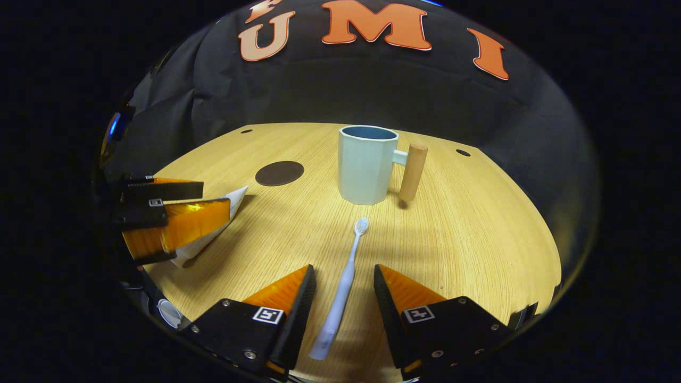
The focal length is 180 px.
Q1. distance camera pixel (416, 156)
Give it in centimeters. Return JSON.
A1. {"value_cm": 18.4}

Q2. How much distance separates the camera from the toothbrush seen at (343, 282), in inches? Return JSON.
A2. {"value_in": 5.9}

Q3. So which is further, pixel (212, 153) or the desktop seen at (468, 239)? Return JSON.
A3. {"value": "pixel (212, 153)"}

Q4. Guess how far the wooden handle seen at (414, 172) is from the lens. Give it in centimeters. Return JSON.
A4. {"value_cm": 19.9}

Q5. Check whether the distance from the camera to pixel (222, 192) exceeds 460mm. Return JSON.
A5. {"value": false}

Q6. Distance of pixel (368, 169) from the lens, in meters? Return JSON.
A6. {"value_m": 0.214}

